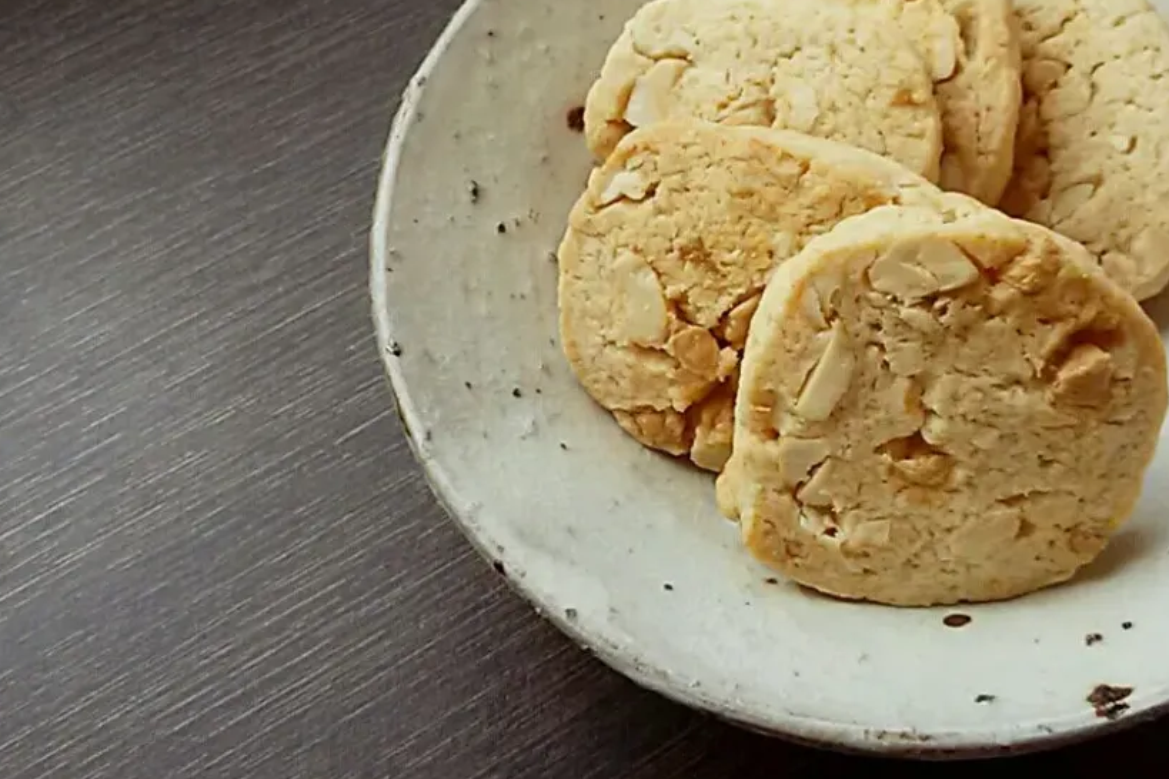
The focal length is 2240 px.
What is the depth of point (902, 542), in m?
0.301
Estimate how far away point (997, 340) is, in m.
0.289
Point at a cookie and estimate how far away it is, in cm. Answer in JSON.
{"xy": [941, 410], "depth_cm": 29.3}
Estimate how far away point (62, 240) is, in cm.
38.9
